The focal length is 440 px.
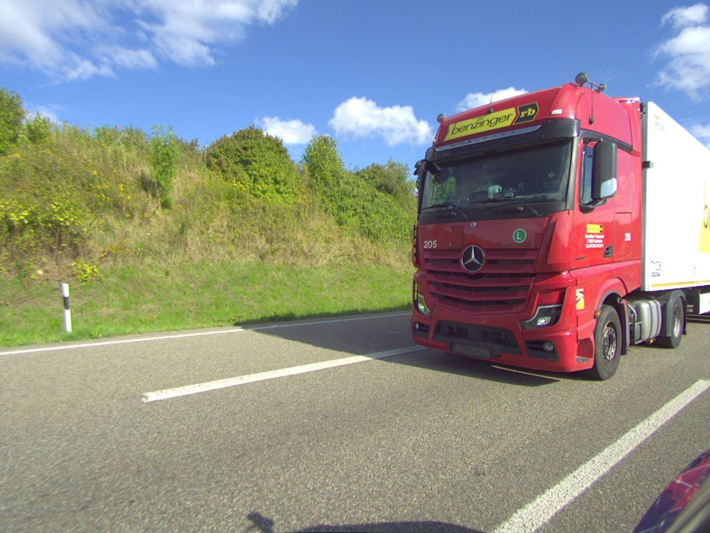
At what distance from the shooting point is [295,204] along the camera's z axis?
23.6 metres

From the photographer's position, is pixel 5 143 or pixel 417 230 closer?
pixel 417 230

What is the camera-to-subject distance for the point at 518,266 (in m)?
5.63

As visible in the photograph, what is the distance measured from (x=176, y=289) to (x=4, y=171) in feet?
24.2

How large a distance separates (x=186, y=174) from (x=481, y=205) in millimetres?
17481

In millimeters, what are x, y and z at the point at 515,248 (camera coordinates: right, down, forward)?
(2016, -225, 5654)

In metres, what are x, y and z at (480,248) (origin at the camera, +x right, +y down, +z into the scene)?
(1.69, -0.23, 6.02)

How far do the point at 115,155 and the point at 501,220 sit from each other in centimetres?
1800

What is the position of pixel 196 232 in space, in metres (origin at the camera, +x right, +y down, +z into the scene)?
(-6.22, -1.30, 16.98)

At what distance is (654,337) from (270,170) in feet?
60.7

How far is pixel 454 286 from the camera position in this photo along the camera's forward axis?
20.9 feet

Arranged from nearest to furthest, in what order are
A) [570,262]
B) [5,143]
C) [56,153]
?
[570,262]
[5,143]
[56,153]

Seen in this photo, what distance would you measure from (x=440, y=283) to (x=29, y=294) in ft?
35.3

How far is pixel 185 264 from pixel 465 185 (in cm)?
1088

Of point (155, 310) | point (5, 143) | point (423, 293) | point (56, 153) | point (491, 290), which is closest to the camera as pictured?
point (491, 290)

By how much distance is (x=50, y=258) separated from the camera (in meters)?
12.8

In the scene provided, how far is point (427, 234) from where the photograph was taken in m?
6.71

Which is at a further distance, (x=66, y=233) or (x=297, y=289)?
(x=297, y=289)

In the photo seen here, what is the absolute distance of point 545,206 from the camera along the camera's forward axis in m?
5.43

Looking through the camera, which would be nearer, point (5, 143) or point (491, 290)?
point (491, 290)

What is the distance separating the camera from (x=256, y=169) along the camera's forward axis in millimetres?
22429

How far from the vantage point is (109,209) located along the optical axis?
618 inches

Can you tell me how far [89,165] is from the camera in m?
15.2
